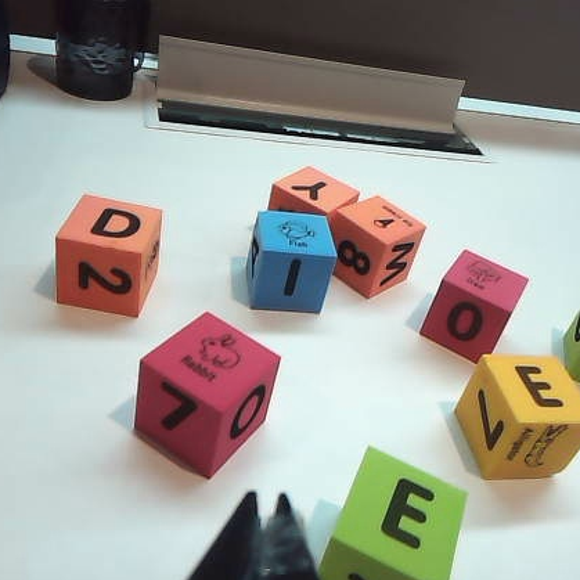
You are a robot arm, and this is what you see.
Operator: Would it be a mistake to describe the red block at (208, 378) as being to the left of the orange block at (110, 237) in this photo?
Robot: yes
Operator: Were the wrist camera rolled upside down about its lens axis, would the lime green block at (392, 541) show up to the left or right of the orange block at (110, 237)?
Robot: left
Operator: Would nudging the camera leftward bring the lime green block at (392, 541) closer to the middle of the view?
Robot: no
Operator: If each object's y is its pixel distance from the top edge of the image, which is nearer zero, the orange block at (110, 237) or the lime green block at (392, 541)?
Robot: the orange block
